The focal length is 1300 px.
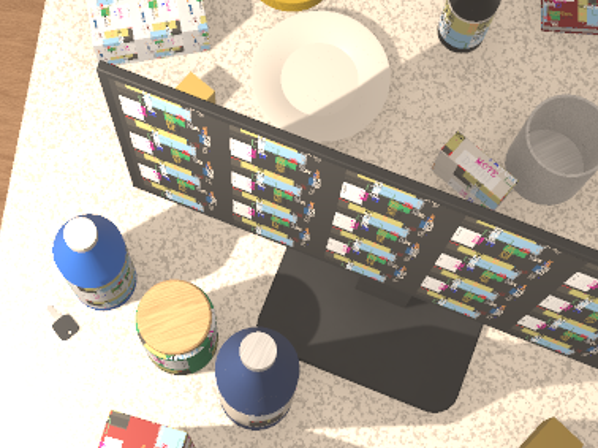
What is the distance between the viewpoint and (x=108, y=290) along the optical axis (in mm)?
1275

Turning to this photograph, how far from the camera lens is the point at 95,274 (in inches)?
47.94

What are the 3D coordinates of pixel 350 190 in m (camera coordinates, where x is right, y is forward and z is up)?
(0.039, 1.003, 0.026)

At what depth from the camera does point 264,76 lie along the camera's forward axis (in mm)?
1423

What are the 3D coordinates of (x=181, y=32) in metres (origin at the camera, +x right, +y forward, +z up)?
(-0.125, 1.373, 0.203)

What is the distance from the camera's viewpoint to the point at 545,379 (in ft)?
4.486

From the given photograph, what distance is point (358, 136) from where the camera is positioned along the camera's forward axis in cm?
142.3

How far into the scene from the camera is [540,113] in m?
1.358

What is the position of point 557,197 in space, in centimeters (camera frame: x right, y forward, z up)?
(27.1, 137.9, 2.8)

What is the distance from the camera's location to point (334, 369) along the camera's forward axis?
135.1cm

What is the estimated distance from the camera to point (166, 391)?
53.12 inches

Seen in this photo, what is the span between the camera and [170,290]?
4.041 ft
